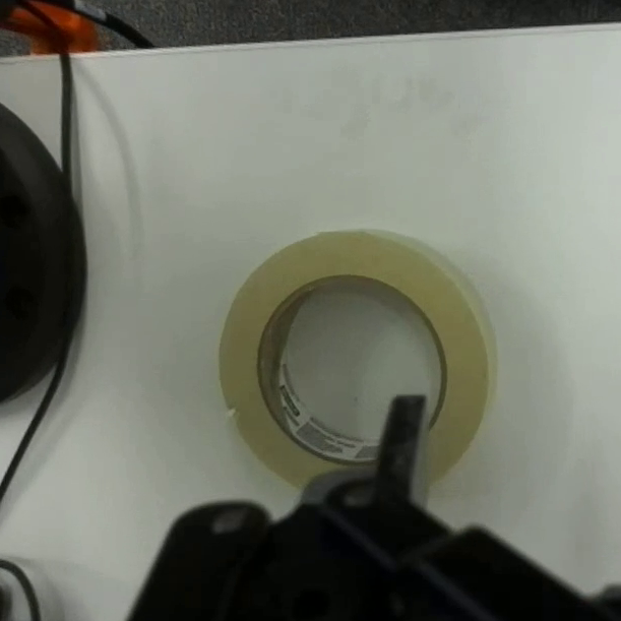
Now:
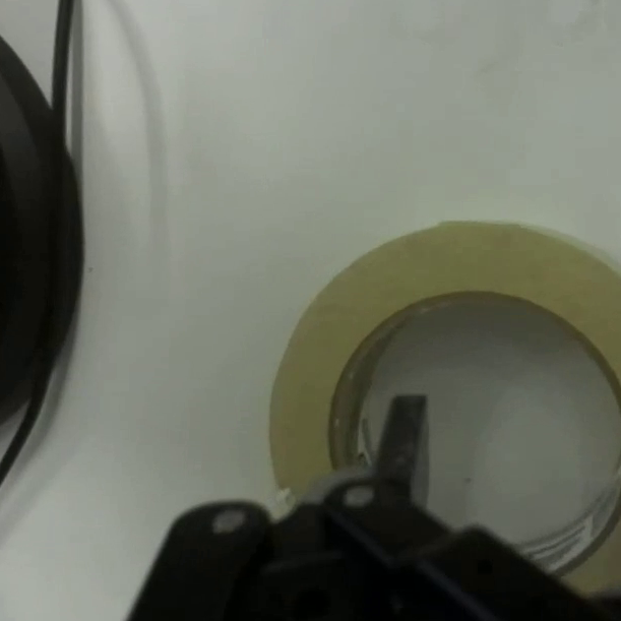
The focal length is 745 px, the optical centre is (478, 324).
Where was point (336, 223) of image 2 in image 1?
[257, 234]
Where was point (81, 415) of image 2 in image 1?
[93, 374]
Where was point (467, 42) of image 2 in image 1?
[331, 115]
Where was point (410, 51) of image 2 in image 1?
[296, 122]
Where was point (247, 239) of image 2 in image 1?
[199, 248]
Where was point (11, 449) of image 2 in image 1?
[44, 400]
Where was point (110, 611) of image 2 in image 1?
[121, 510]
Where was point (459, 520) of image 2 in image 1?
[352, 424]
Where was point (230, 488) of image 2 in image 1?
[199, 416]
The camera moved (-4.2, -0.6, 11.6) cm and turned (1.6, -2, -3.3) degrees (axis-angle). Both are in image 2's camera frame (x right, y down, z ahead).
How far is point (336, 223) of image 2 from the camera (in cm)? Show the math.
Same point in image 1: (257, 234)
Lens distortion: small
Corrected for the turn = (257, 234) rotated by (-1.6, 2, 3.3) degrees = (291, 244)
Shift in x = 291 - 336 = -45 px
Pixels from centre = 291 - 478 = -187 px
Depth = (focal length · move right - pixels from centre · move ahead) / shift = (745 · (-4.2) - (-187) · 11.6) / (-45) = (-3129 - (-2169.2)) / (-45) = -959.8 / (-45) = 21.3 cm
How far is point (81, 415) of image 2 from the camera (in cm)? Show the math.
Same point in image 1: (93, 374)
Lens distortion: small
Corrected for the turn = (93, 374) rotated by (-1.6, 2, 3.3) degrees = (122, 373)
Shift in y = 373 - 415 = -42 px
Pixels from centre = 373 - 324 = 49 px
Depth = (focal length · move down - pixels from centre · move ahead) / shift = (745 · (-0.6) - 49 · 11.6) / (-42) = (-447 - 568.4) / (-42) = -1015.4 / (-42) = 24.2 cm
